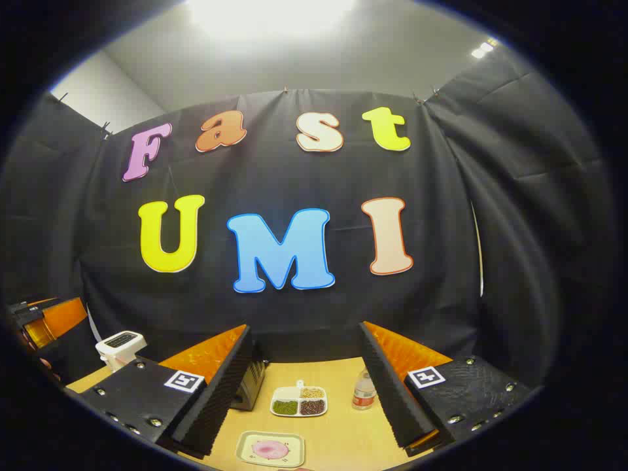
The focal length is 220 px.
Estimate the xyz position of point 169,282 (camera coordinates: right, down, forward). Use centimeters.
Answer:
(-53.9, 20.0, 63.3)

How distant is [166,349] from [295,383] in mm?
568

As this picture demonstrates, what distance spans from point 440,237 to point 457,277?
198 mm

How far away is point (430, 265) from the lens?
695mm

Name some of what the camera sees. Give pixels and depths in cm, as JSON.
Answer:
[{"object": "small bottle", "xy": [364, 391], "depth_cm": 34.3}, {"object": "oven", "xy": [251, 383], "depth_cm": 39.3}]

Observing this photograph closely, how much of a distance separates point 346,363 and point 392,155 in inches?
35.96

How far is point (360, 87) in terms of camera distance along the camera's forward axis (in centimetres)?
106.4

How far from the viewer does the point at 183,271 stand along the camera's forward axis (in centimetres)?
64.2

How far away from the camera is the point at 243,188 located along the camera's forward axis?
68.2 cm

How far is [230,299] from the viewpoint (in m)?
0.649

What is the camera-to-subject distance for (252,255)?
2.156 feet

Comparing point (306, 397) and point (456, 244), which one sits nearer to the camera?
point (306, 397)

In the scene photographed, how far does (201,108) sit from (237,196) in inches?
22.96

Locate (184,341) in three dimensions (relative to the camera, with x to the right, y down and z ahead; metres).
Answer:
(-0.510, 0.484, 0.623)

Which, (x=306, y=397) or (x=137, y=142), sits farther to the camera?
(x=137, y=142)

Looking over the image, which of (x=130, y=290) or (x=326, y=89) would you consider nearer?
(x=130, y=290)

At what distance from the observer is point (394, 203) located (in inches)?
27.99

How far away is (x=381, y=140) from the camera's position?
753 mm
